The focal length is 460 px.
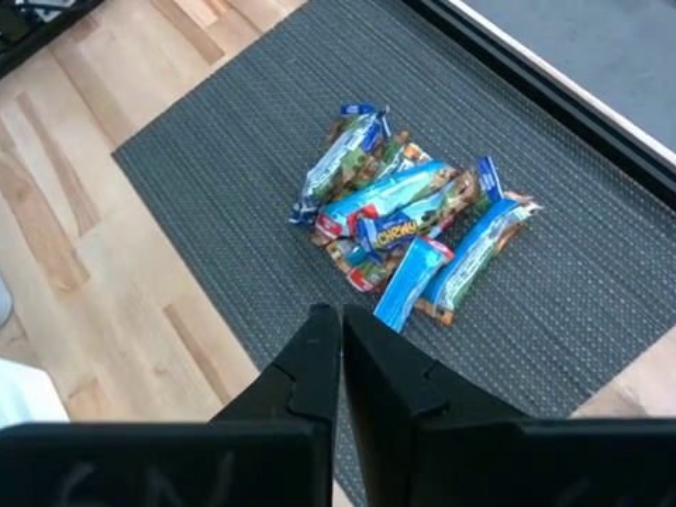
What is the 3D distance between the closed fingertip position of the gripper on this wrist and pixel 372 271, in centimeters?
28.8

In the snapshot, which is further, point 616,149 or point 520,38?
point 520,38

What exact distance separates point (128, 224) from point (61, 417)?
7.75 inches

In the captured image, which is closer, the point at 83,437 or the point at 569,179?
the point at 83,437

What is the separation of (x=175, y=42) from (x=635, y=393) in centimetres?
58.2

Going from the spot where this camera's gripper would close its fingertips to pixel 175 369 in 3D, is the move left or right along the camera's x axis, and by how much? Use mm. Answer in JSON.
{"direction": "left", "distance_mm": 152}

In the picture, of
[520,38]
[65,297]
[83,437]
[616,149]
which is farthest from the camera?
[520,38]

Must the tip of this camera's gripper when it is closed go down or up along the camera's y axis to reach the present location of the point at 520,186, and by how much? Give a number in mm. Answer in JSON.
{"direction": "up", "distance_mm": 78}

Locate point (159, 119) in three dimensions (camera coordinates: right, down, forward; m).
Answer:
(-0.203, -0.153, 0.506)

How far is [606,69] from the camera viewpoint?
1.358 metres

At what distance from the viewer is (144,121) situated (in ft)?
1.665

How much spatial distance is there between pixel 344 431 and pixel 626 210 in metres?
0.302

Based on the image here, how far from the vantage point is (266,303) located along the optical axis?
422 mm

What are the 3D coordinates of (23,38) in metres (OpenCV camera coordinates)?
(-0.405, -0.277, 0.555)

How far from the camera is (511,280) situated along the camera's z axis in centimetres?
40.0

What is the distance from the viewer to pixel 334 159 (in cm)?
40.9

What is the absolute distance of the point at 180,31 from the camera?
1.784ft

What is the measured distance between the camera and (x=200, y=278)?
1.440 feet

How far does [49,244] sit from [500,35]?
51.7 cm

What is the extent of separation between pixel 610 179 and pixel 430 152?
155 mm

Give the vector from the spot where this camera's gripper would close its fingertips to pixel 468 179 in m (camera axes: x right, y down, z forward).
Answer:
(0.105, -0.079, 0.279)

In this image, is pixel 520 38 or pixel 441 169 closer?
pixel 441 169

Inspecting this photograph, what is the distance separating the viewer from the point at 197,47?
0.532 metres

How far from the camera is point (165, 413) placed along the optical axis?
402 mm

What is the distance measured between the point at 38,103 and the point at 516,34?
1.368 metres

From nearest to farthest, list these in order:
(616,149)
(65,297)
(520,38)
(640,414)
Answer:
(640,414), (616,149), (65,297), (520,38)

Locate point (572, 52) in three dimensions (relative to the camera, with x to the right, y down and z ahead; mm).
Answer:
(684, -589, 1391)
